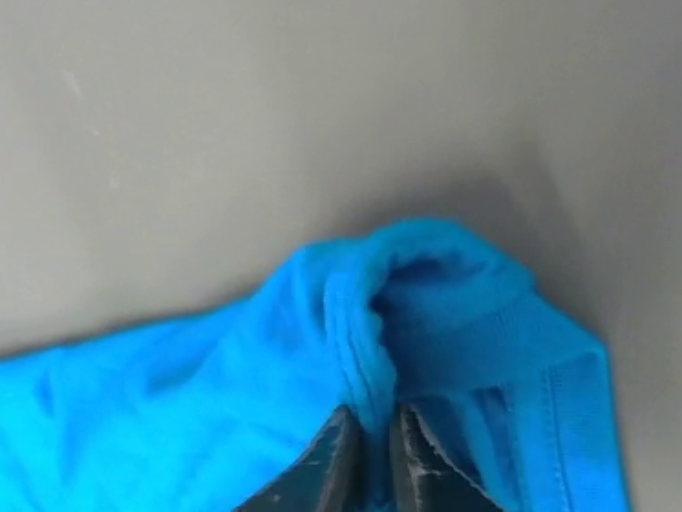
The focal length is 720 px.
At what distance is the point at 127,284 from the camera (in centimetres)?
20.9

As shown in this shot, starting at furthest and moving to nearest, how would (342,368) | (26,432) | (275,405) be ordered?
(26,432) > (275,405) > (342,368)

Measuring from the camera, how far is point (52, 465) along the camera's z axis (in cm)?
23.9

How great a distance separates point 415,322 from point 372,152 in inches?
1.55

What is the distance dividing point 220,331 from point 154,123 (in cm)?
5.5

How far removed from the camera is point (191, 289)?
0.196 meters

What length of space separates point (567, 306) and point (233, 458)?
9.9 centimetres

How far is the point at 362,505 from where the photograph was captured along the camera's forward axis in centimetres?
12.9

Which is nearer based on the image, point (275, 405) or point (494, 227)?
point (494, 227)

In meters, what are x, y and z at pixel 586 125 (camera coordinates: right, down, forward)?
(0.046, -0.024, 0.134)

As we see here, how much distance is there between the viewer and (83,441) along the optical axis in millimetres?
223

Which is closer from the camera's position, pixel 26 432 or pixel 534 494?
pixel 534 494

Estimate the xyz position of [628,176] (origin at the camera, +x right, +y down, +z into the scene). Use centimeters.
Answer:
(5.4, -1.5, 13.2)

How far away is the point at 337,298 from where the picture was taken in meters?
0.136

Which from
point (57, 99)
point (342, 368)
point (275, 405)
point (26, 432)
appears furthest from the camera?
point (26, 432)

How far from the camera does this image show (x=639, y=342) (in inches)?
5.40

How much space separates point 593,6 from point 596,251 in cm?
4.5

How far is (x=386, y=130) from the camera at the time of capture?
15.5 centimetres

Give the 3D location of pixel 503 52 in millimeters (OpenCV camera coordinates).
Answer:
(31, -39, 139)

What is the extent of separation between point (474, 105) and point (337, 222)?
0.042 meters

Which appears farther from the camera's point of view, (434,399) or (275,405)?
(275,405)

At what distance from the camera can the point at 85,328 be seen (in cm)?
22.4

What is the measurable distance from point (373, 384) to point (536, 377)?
3.5 cm
